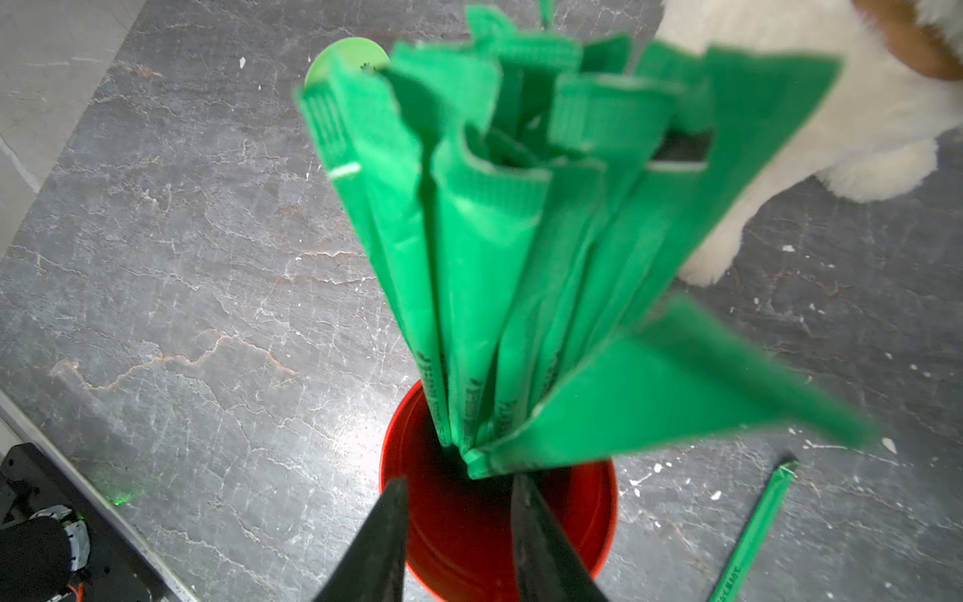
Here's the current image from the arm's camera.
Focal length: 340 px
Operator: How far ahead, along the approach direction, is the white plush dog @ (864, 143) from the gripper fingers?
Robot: 9.2 cm
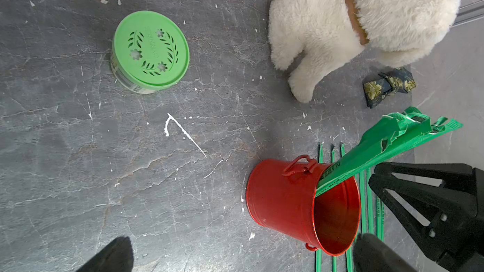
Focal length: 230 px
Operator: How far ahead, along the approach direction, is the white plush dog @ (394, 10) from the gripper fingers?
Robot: 23.1 cm
